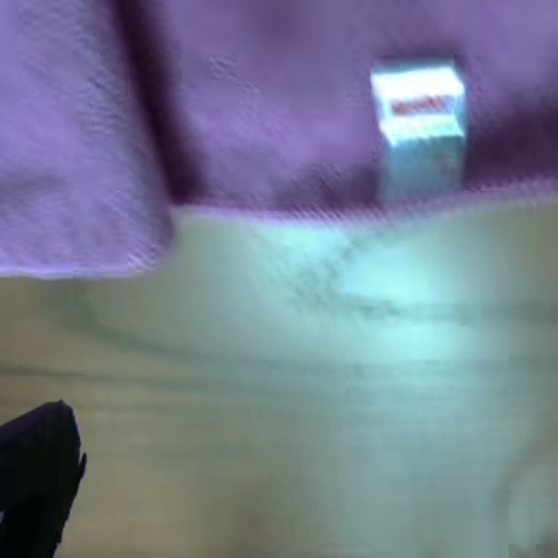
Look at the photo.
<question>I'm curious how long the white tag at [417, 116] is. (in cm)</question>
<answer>3.6 cm</answer>
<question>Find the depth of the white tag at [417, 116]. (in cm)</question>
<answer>14.4 cm</answer>
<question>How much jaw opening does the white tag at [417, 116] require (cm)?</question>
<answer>2.2 cm</answer>
